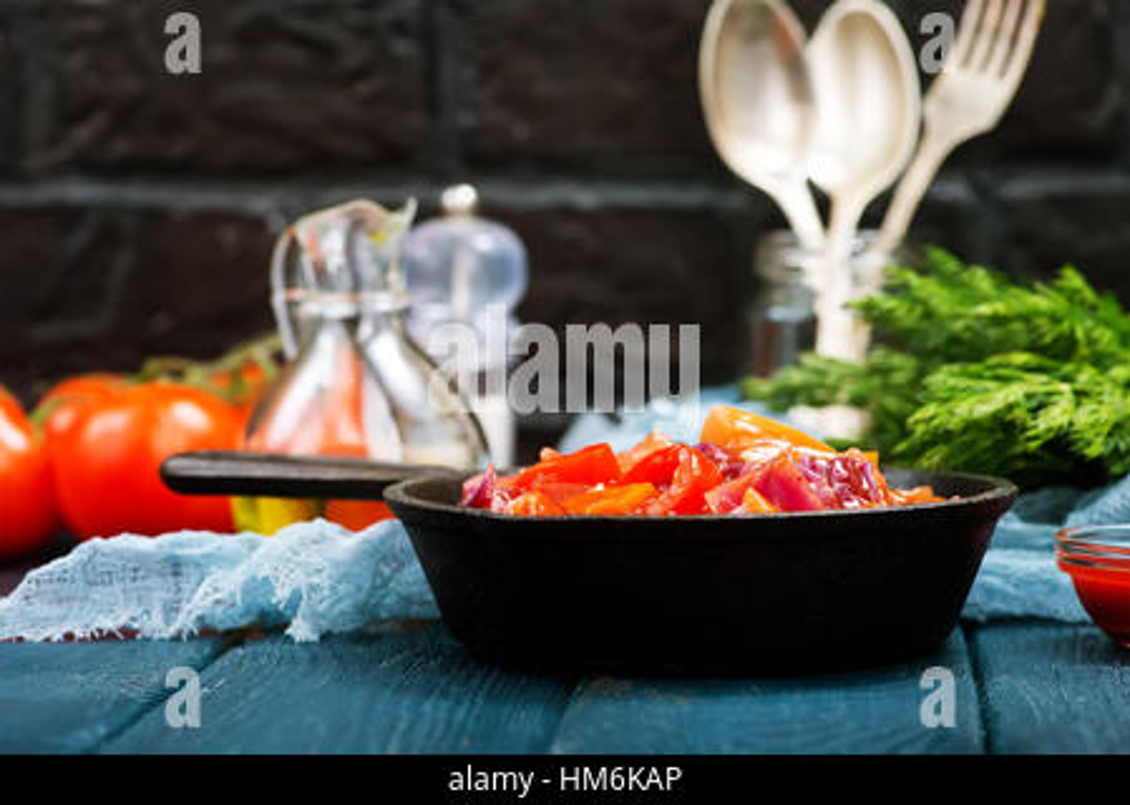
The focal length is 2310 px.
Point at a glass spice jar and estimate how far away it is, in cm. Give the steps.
Position in the image: (804, 303)
Edge pixels: (751, 353), (874, 237)
Size in the image = √((874 - 751)² + (353 - 237)²) = 169 px
Physical size ≈ 6.9 cm
Depth = focal length · physical size / size in the image = 2310 · 6.9 / 169 = 94.3 cm
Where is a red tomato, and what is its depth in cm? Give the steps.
Position in the image: (137, 456)
Edge pixels: (61, 501), (235, 413)
Size in the image = √((235 - 61)² + (501 - 413)²) = 195 px
Physical size ≈ 7.0 cm
Depth = focal length · physical size / size in the image = 2310 · 7.0 / 195 = 82.9 cm
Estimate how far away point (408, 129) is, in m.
1.09
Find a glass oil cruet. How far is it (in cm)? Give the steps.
Position in the image: (351, 366)
Edge pixels: (346, 205), (358, 527)
Size in the image = √((358 - 346)² + (527 - 205)²) = 322 px
Physical size ≈ 10.8 cm
Depth = focal length · physical size / size in the image = 2310 · 10.8 / 322 = 77.5 cm
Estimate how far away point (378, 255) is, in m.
0.79
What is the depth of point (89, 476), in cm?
82.3
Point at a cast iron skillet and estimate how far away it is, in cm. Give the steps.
Position in the image: (663, 574)
Edge pixels: (164, 476), (965, 597)
Size in the image = √((965 - 164)² + (597 - 476)²) = 810 px
Physical size ≈ 21.0 cm
Depth = focal length · physical size / size in the image = 2310 · 21.0 / 810 = 59.9 cm
